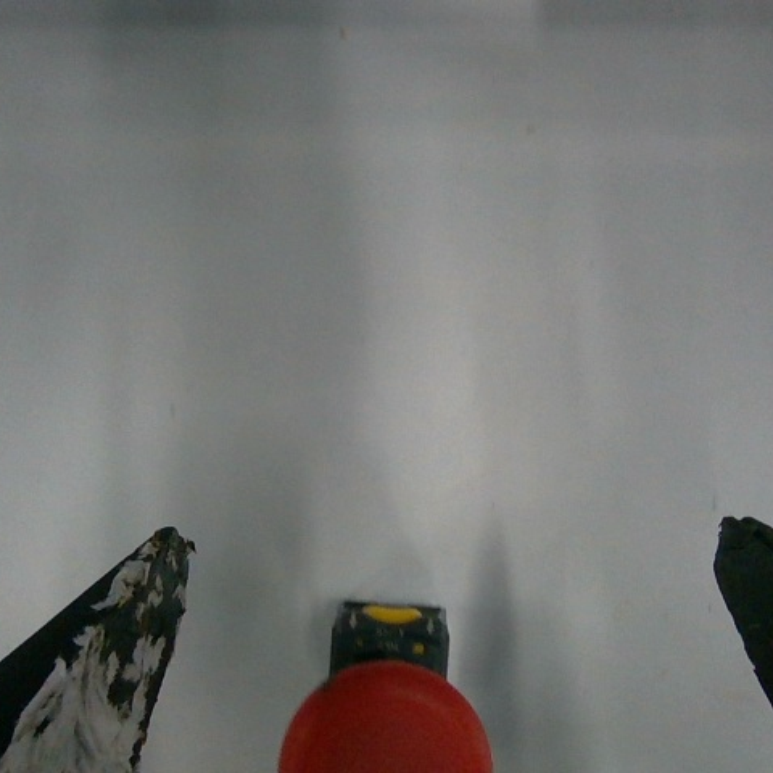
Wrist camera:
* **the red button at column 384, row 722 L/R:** left
